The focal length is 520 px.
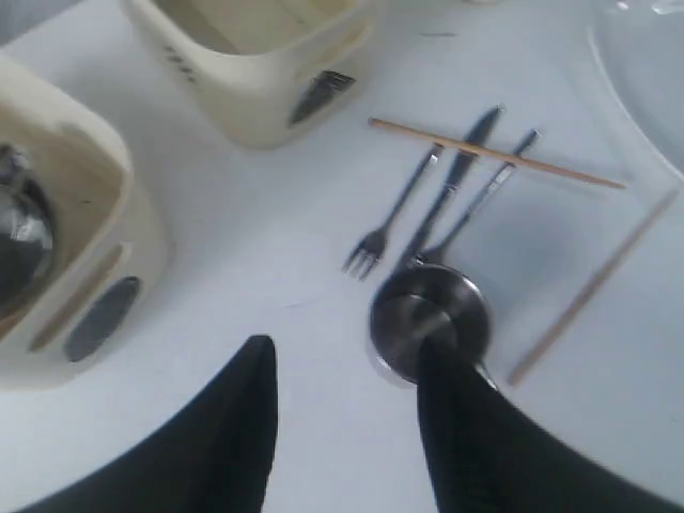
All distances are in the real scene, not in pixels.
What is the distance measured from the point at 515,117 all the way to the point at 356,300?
0.239 meters

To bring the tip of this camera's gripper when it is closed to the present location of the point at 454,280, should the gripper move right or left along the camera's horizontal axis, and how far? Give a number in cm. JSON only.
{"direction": "right", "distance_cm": 7.9}

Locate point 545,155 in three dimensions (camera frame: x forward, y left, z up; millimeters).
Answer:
(490, -190, 72)

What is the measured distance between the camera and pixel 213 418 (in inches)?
3.21

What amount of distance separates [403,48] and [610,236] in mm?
266

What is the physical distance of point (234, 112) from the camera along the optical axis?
0.411 metres

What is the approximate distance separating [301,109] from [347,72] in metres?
0.050

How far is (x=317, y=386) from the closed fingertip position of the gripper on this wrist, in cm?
29.7

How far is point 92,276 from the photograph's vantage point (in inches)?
12.29

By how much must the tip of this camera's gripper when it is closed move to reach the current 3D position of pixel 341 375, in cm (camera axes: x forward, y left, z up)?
(28.8, 0.1, -7.9)

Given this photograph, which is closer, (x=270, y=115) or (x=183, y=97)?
(x=270, y=115)

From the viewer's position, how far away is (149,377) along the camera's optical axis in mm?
402

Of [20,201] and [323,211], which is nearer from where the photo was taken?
[20,201]

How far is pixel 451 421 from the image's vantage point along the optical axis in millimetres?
89

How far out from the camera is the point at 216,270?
437 millimetres

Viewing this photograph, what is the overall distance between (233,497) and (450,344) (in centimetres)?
36.1

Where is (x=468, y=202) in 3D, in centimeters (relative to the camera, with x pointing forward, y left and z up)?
(46.9, -11.4, 2.7)

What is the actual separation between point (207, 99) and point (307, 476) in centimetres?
29.4

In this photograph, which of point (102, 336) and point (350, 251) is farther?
point (350, 251)

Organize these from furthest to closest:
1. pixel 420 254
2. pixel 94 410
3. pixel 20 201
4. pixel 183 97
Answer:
pixel 183 97 > pixel 420 254 > pixel 94 410 > pixel 20 201

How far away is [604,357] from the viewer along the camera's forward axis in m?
0.419

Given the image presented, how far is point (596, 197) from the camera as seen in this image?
474 millimetres

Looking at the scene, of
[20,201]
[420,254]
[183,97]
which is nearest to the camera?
[20,201]

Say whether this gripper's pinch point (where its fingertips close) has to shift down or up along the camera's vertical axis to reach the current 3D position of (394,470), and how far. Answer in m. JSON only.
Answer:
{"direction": "down", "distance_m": 0.140}

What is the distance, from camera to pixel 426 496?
1.237ft

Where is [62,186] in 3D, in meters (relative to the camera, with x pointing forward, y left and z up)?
(0.446, 0.233, 0.039)

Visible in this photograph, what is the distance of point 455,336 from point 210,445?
0.370 metres
